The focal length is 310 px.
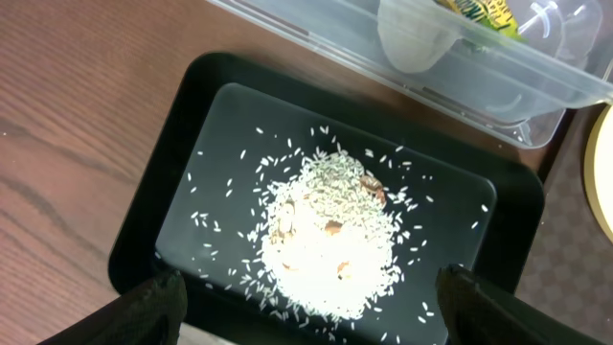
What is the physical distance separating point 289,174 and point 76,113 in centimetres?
18.9

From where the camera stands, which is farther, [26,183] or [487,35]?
[26,183]

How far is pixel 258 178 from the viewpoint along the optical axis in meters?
0.253

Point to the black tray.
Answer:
(144, 207)

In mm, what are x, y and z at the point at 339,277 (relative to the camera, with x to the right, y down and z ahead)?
(24, 83, 246)

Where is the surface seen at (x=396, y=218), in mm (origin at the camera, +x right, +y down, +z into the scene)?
(70, 36, 251)

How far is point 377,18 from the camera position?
19.1 cm

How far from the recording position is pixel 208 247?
25.0 cm

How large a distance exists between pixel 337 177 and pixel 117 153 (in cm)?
18.4

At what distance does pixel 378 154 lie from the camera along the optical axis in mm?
255

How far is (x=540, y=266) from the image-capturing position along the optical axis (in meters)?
0.250

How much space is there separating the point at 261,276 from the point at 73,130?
19.9 cm

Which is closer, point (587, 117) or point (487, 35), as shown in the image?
point (487, 35)

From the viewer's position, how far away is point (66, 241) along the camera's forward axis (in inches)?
9.99

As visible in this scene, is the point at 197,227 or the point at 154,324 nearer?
the point at 154,324

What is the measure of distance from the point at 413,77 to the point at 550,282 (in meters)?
0.200

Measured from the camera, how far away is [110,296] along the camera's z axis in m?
0.251

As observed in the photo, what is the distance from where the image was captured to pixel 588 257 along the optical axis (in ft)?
0.822
